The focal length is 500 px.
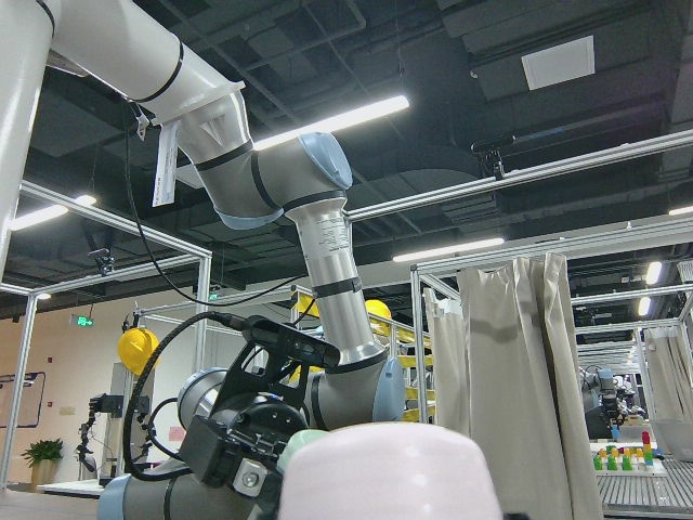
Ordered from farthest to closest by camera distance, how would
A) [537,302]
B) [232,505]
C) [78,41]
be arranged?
[537,302] → [78,41] → [232,505]

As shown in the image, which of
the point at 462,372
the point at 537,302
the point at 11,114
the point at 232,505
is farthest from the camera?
the point at 462,372

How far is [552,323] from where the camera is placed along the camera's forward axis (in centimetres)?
178.4

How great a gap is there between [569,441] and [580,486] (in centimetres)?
14.0

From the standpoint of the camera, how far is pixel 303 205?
0.871 m

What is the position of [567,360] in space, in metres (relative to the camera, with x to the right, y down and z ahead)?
(0.764, 0.354, 1.738)

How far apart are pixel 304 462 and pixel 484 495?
0.052 metres

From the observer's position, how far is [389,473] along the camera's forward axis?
0.133 meters

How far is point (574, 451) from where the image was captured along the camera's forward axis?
1640 mm

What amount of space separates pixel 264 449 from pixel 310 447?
0.957ft

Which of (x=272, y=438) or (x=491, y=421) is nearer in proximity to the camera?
(x=272, y=438)

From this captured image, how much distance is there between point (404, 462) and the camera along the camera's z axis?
133 millimetres

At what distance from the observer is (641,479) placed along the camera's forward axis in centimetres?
213.3

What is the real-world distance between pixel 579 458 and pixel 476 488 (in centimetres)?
174.9

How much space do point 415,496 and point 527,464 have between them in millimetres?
1853

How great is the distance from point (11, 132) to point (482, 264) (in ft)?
5.894

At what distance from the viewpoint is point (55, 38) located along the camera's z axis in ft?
2.063

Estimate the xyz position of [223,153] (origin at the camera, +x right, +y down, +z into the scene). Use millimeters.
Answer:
(-211, -178, 849)

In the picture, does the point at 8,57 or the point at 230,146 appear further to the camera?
the point at 230,146

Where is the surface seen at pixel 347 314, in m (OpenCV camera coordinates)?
(-0.001, 0.093, 0.829)

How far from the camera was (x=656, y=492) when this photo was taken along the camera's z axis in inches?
69.81

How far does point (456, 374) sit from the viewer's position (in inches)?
88.53

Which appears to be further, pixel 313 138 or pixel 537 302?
pixel 537 302
